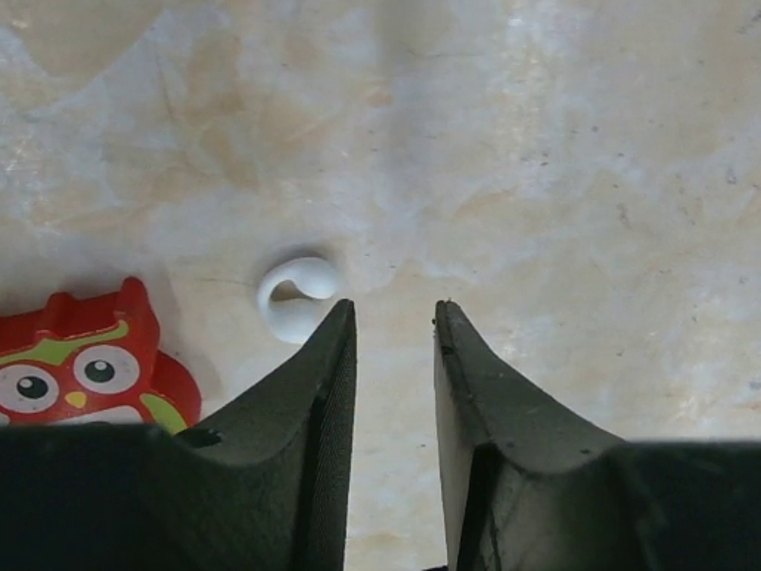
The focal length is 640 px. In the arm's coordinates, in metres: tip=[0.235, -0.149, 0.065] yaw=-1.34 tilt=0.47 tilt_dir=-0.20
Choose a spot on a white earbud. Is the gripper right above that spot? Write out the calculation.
White earbud: at (292, 317)
Where the gripper would land: (361, 225)
Error right in the picture ≈ -0.023 m
Error up in the picture ≈ -0.031 m
Picture right, in the arm's axes = (cos(yaw), sin(yaw)) = (cos(-1.34), sin(-1.34)) = (0.229, -0.973)
Picture up, in the arm's axes = (-sin(yaw), cos(yaw)) = (0.973, 0.229)
Move = error right · picture right + error up · picture up = -0.023 · (0.229, -0.973) + (-0.031) · (0.973, 0.229) = (-0.035, 0.015) m
Goal = tip + move = (0.235, -0.149) + (-0.035, 0.015) = (0.200, -0.134) m
Length of the move = √((-0.035)² + 0.015²) = 0.038 m
Lined up (within 0.02 m)? 0.038 ≥ 0.02, so no
